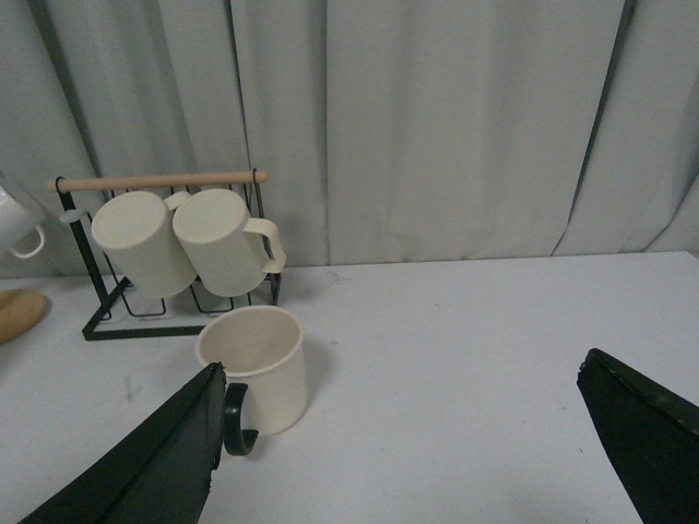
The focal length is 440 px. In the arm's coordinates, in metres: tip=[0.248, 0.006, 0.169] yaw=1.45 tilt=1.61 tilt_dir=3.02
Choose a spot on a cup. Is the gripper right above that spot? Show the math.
Cup: pixel (253, 338)
Going straight down, the gripper lands: below the image
Gap right in the image ≈ -0.112 m
Gap up in the image ≈ 0.274 m
Image right, in the arm's axes = (cos(yaw), sin(yaw)) = (cos(1.45), sin(1.45)) = (0.121, 0.993)
Image up, in the arm's axes = (-sin(yaw), cos(yaw)) = (-0.993, 0.121)
Move = gap right × image right + gap up × image up = -0.112 × (0.121, 0.993) + 0.274 × (-0.993, 0.121) = (-0.286, -0.078) m
Goal = tip + move = (0.248, 0.006) + (-0.286, -0.078) = (-0.038, -0.072) m
Length of the move = √((-0.286)² + (-0.078)²) = 0.296 m
Lined up (within 0.02 m)? 0.296 ≥ 0.02, so no
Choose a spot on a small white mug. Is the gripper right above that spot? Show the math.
Small white mug: pixel (132, 226)
Going straight down, the gripper lands: below the image
Gap right in the image ≈ -0.227 m
Gap up in the image ≈ 0.318 m
Image right, in the arm's axes = (cos(yaw), sin(yaw)) = (cos(1.45), sin(1.45)) = (0.121, 0.993)
Image up, in the arm's axes = (-sin(yaw), cos(yaw)) = (-0.993, 0.121)
Move = gap right × image right + gap up × image up = -0.227 × (0.121, 0.993) + 0.318 × (-0.993, 0.121) = (-0.343, -0.187) m
Goal = tip + move = (0.248, 0.006) + (-0.343, -0.187) = (-0.095, -0.181) m
Length of the move = √((-0.343)² + (-0.187)²) = 0.391 m
Lined up (within 0.02 m)? 0.391 ≥ 0.02, so no
